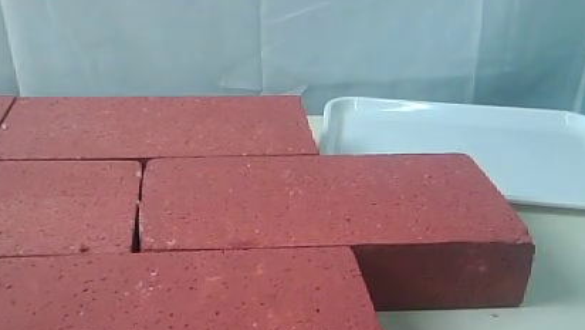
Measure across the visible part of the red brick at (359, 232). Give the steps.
True span: about 23.1 cm
Edge pixels: (141, 232), (527, 232)
Span in the image = 527 - 141 = 386 px
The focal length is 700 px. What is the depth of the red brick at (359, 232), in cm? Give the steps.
Distance = focal length * true span / span in the image = 700 * 23.1 / 386 = 41.9 cm
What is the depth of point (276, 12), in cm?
69.7
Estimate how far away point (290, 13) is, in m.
0.699
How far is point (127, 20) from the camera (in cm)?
68.8
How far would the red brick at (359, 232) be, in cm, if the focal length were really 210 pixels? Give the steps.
Distance = focal length * true span / span in the image = 210 * 23.1 / 386 = 12.6 cm
